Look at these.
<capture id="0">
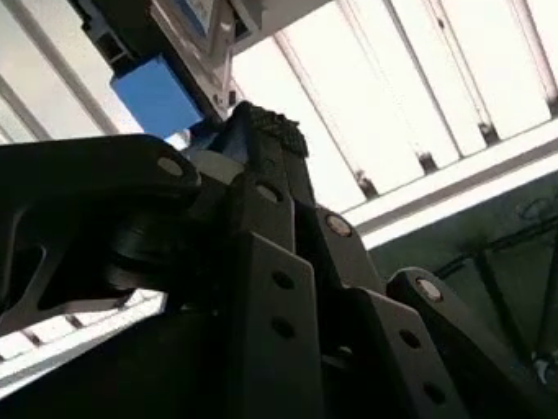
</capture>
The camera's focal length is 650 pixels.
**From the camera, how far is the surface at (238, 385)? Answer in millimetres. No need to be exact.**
The depth at the surface at (238, 385) is 71 mm.

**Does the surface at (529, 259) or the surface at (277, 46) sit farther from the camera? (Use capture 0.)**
Of the pair the surface at (529, 259) and the surface at (277, 46), the one farther out is the surface at (529, 259).

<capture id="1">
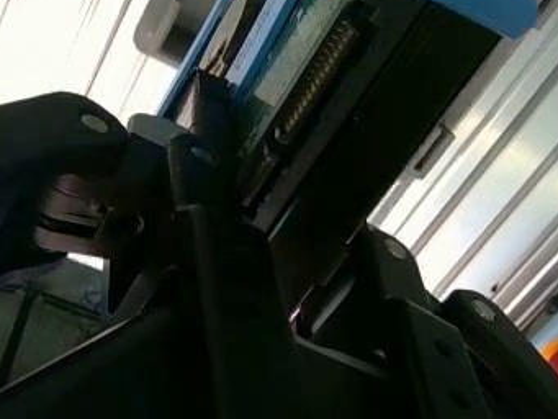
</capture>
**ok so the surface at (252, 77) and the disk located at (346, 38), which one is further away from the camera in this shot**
Of the surface at (252, 77) and the disk located at (346, 38), the one sitting further away is the surface at (252, 77).

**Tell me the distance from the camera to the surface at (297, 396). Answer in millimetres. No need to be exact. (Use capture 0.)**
The camera's distance to the surface at (297, 396) comes out to 74 mm.

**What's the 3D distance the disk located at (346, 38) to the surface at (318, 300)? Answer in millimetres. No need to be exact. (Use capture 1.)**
Straight-line distance, the disk located at (346, 38) to the surface at (318, 300): 50 mm.

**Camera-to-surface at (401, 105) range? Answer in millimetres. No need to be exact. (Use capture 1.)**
The depth of the surface at (401, 105) is 100 mm.

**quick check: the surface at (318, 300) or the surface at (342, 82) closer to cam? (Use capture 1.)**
Of the surface at (318, 300) and the surface at (342, 82), the shallower in depth is the surface at (342, 82).

